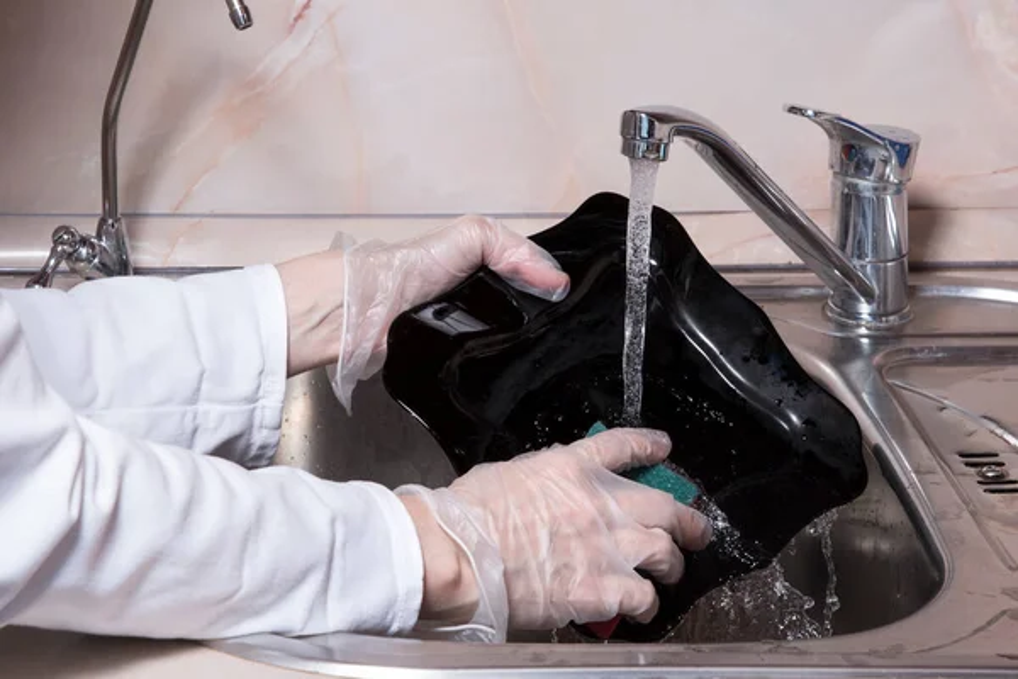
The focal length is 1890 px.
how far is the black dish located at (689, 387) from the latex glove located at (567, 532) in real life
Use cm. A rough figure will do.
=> I'd say 18cm.
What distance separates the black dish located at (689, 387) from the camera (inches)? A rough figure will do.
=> Maybe 43in.
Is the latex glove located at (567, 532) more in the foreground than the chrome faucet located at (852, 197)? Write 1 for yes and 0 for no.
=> 1
